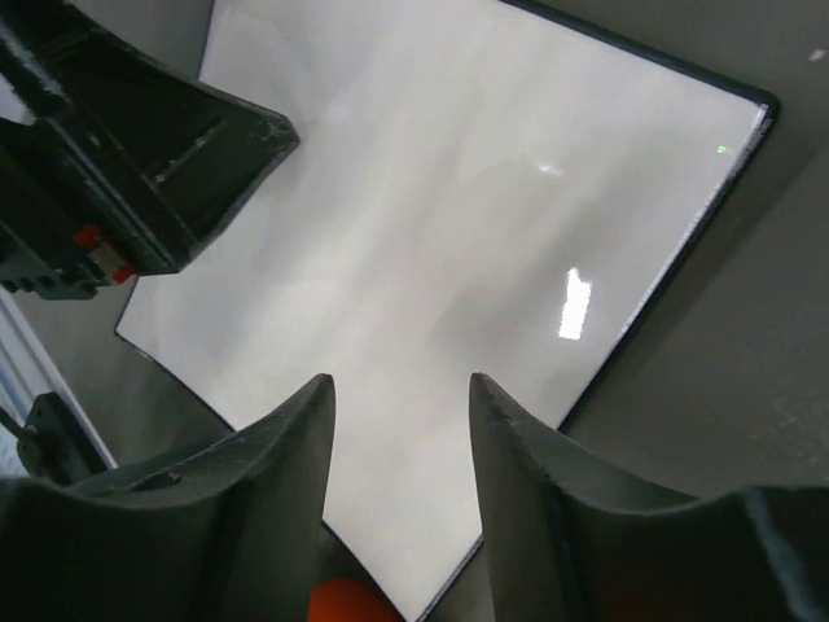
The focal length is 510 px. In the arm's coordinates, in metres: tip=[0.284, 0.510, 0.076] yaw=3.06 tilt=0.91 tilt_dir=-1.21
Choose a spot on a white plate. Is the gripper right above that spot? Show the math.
White plate: at (499, 178)
Going straight down, the gripper lands at: (470, 359)
Error right in the image ≈ 0.011 m
Error up in the image ≈ 0.067 m
Image right, in the arm's axes = (cos(yaw), sin(yaw)) = (cos(3.06), sin(3.06)) = (-0.997, 0.082)
Image up, in the arm's axes = (-sin(yaw), cos(yaw)) = (-0.082, -0.997)
Move = error right × image right + error up × image up = 0.011 × (-0.997, 0.082) + 0.067 × (-0.082, -0.997) = (-0.016, -0.066) m
New position = tip + move = (0.284, 0.510) + (-0.016, -0.066) = (0.268, 0.444) m
Distance to move = √((-0.016)² + (-0.066)²) = 0.068 m
Lined up (within 0.02 m)? 0.068 ≥ 0.02, so no
